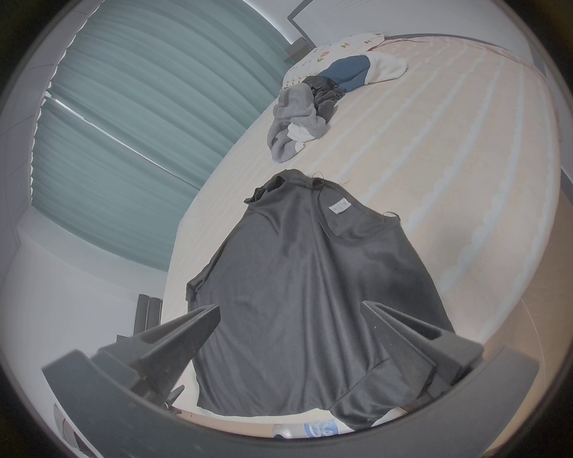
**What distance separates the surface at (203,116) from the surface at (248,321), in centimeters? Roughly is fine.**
Best guess: 160 cm.

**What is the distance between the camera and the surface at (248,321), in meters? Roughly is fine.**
It's about 0.26 m away.

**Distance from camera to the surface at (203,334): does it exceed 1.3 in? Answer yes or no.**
Yes

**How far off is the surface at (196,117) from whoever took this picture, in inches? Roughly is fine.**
I'd estimate 42 in.

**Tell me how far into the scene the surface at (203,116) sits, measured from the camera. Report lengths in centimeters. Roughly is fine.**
Looks like 110 cm.

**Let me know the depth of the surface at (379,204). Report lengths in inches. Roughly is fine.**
8 in or so.

